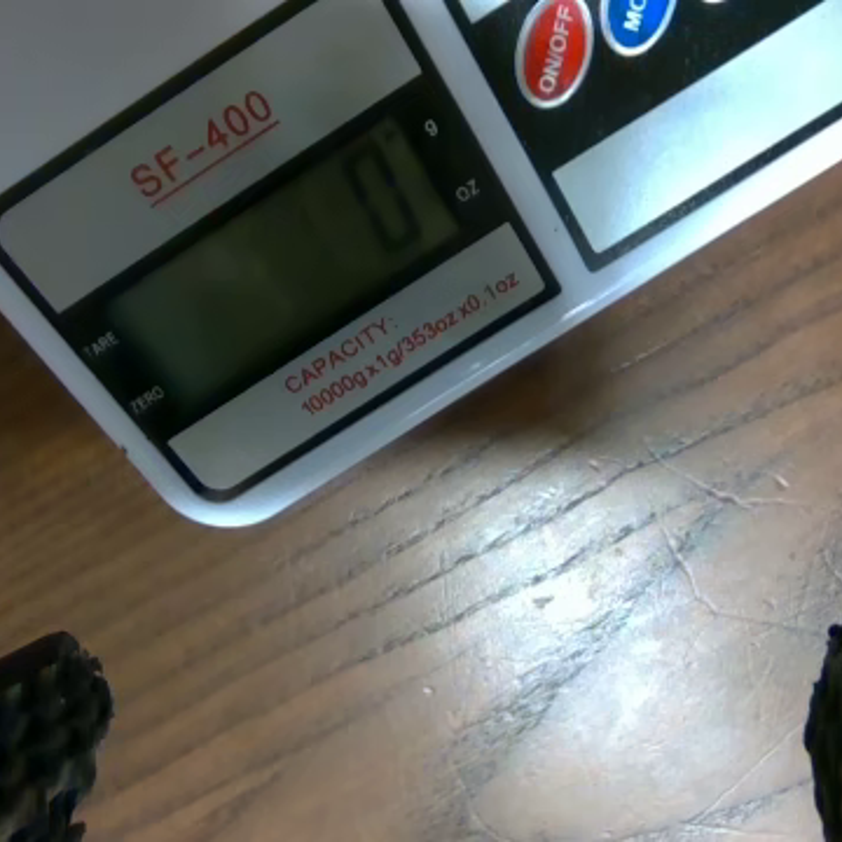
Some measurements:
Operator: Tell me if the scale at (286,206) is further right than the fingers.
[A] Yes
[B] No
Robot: B
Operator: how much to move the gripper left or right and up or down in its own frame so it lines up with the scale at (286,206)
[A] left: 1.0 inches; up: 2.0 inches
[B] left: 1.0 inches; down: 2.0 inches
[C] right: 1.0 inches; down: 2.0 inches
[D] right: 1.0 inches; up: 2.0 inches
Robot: A
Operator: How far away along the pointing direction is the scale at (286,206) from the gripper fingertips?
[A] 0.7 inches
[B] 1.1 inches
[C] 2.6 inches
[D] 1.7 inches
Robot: D
